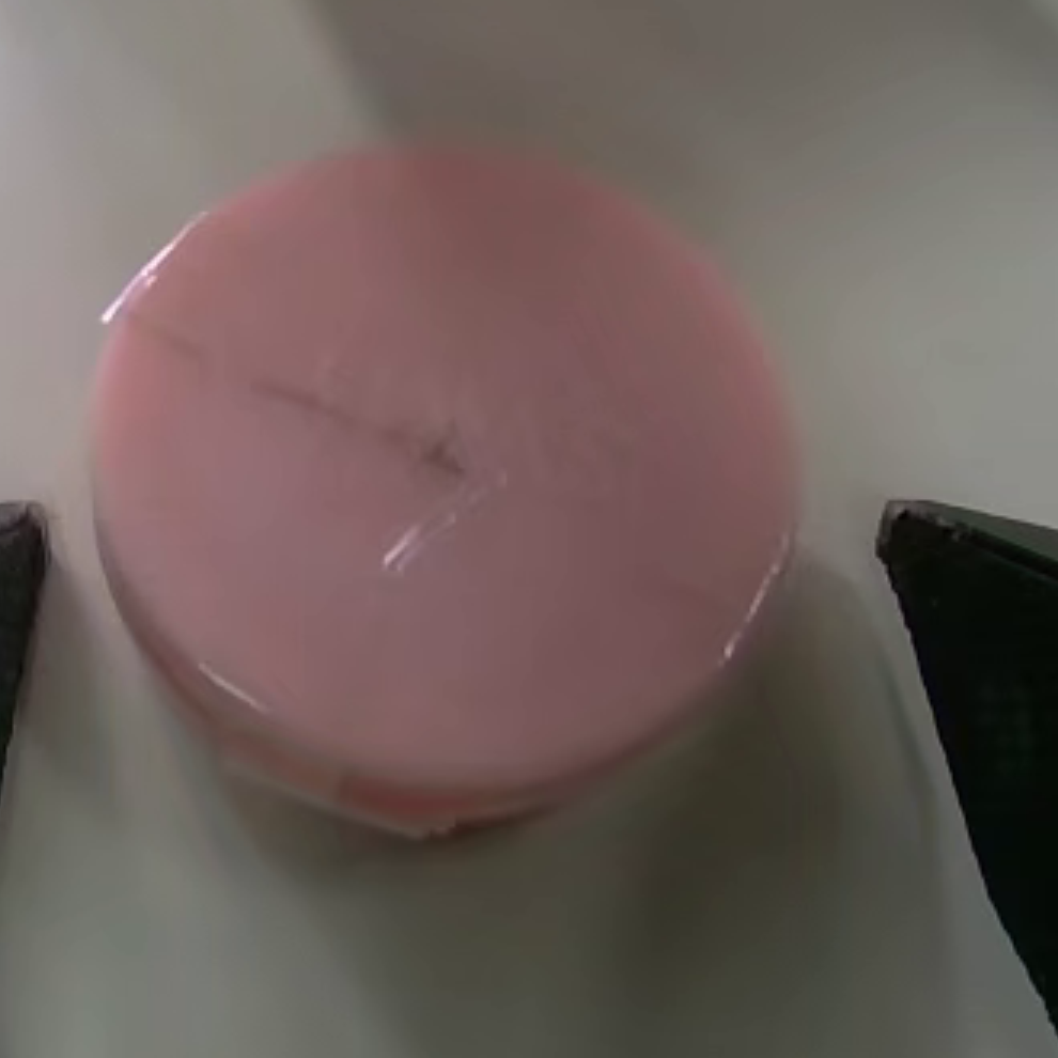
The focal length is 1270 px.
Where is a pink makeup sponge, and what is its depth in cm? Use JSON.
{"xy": [440, 488], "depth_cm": 8.5}
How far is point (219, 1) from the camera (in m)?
0.130
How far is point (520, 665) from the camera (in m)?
0.080
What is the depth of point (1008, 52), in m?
0.133
